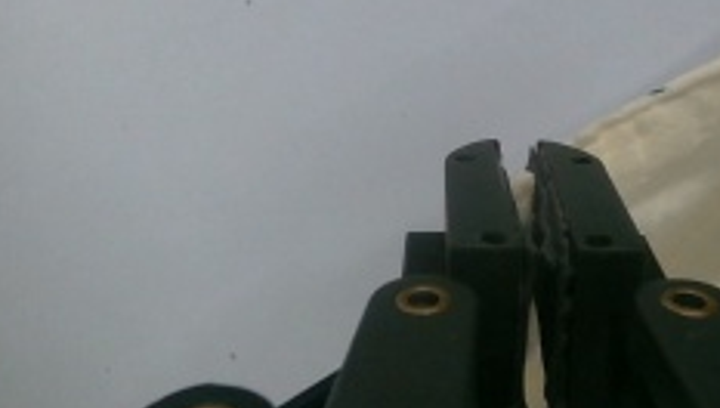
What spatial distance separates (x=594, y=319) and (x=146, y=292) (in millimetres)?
130

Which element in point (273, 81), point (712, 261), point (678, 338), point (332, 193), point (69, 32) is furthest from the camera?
point (69, 32)

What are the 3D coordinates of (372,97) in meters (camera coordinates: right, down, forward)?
(0.005, -0.032, 0.204)

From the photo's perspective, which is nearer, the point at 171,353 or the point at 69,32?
the point at 171,353

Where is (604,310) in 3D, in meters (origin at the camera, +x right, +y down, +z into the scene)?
(0.030, 0.013, 0.078)

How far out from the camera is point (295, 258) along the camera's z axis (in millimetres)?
177

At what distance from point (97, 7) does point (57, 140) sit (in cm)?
6.0

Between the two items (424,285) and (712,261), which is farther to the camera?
(712,261)

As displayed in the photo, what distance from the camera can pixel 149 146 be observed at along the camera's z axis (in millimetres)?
208

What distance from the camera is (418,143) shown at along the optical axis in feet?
0.627

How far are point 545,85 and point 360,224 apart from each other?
0.070m

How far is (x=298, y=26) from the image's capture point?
228 mm

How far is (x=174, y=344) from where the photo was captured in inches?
6.68

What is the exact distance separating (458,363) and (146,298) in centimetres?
13.0

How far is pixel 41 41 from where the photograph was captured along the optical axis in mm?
245

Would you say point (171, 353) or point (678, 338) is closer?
point (678, 338)

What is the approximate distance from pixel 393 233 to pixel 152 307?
62mm

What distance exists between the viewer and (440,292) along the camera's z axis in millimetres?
77

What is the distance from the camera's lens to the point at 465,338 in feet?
0.227

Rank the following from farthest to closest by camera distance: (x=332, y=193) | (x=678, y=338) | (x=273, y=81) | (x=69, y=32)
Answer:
(x=69, y=32), (x=273, y=81), (x=332, y=193), (x=678, y=338)

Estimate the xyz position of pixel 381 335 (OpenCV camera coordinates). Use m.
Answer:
(0.002, 0.014, 0.071)

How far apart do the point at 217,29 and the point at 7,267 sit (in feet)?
0.317

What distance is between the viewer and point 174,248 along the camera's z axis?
0.610ft
